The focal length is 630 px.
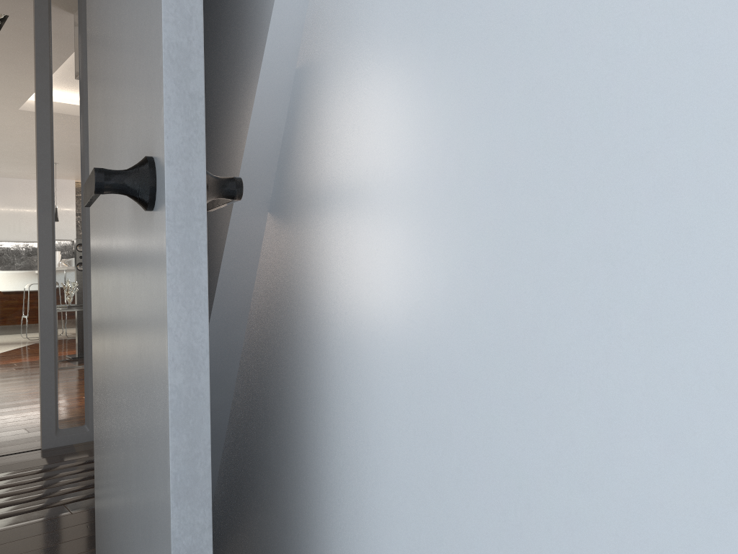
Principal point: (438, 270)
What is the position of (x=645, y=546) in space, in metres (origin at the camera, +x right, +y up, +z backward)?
(0.12, -0.16, -0.36)

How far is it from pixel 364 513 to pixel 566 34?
1.67 feet

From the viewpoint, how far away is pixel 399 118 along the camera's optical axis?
0.59 meters

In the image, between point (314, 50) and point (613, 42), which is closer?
point (613, 42)

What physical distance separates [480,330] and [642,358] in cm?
15

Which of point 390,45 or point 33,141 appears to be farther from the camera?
point 33,141

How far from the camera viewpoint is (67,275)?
330 cm

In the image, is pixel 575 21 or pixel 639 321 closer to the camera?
pixel 639 321

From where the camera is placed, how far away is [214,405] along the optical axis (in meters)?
1.10

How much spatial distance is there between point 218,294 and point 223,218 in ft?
0.40

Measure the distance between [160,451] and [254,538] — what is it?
0.41m

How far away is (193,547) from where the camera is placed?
647mm

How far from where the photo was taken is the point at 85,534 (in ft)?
7.01

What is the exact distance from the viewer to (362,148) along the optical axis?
2.16ft

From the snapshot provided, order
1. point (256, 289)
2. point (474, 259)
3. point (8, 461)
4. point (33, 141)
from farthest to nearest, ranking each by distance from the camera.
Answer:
1. point (33, 141)
2. point (8, 461)
3. point (256, 289)
4. point (474, 259)

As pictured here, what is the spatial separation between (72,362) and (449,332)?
342 cm

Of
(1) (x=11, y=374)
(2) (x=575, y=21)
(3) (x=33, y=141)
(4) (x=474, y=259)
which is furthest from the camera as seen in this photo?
(3) (x=33, y=141)

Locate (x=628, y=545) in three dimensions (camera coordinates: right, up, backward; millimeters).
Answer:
(110, -159, -367)

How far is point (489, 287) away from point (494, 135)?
0.37 feet

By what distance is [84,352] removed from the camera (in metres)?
3.35

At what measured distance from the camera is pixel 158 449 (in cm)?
70

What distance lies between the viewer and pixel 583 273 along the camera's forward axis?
395 millimetres

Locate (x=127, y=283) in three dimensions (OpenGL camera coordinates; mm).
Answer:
(-441, -19, -896)
